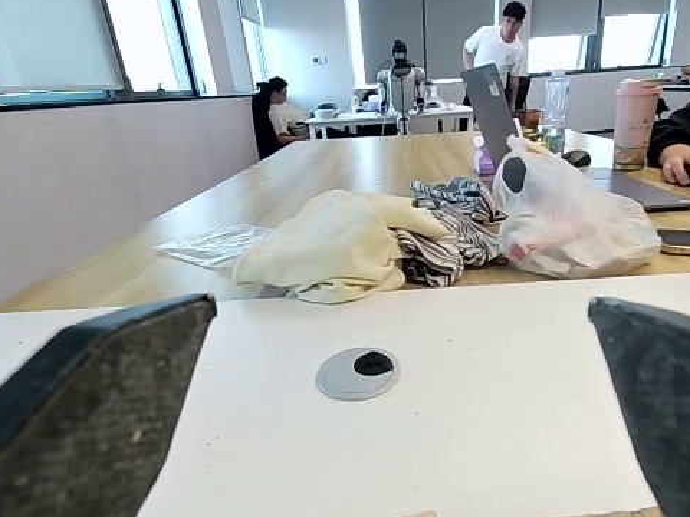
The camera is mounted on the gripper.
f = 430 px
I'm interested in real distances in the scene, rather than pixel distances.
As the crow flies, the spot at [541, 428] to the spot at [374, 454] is 3.7in.
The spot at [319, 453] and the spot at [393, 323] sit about 5.2in from each other.
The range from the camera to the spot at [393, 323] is 13.6in.
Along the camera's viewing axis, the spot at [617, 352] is 3.1in out.
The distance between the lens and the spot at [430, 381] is 10.9in.
